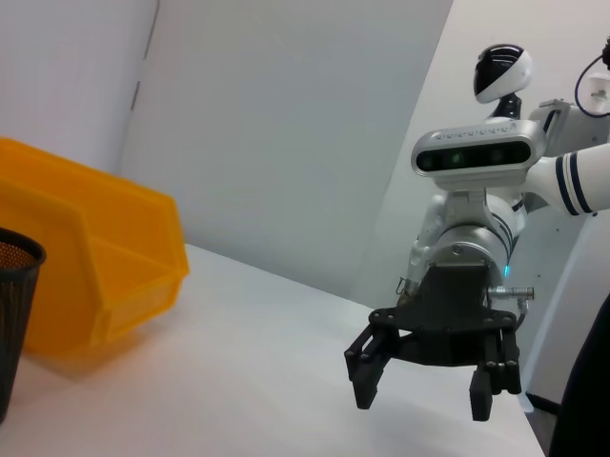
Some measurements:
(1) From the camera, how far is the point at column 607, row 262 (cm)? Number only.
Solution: 252.7
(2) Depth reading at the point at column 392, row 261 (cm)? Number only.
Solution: 257.1
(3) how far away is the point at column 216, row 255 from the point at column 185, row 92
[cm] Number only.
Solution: 24.6
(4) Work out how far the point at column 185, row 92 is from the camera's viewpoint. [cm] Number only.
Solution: 86.0
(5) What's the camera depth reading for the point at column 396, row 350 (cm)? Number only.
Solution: 46.4
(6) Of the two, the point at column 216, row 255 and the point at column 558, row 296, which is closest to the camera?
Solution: point at column 216, row 255
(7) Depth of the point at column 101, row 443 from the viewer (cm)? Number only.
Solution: 35.5
